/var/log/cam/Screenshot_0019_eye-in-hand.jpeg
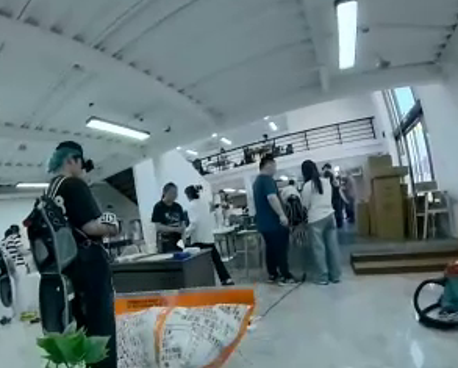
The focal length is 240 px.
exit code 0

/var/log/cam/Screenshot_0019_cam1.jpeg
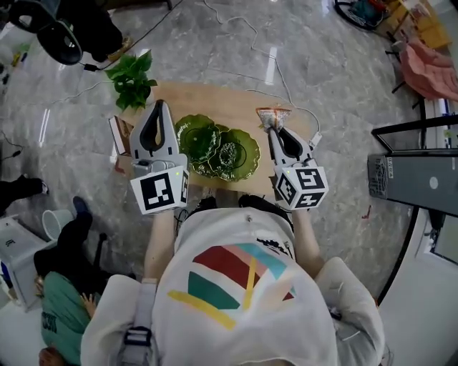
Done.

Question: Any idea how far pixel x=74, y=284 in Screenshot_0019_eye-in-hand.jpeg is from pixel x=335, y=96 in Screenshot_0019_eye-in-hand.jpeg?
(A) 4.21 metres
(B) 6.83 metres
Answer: A

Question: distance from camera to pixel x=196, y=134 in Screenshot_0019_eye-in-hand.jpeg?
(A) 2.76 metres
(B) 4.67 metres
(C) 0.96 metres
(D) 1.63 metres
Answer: B

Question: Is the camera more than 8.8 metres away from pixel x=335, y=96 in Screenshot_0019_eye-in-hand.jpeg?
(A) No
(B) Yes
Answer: A

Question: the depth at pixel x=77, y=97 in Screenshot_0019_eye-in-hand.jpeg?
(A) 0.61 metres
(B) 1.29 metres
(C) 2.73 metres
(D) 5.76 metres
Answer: C

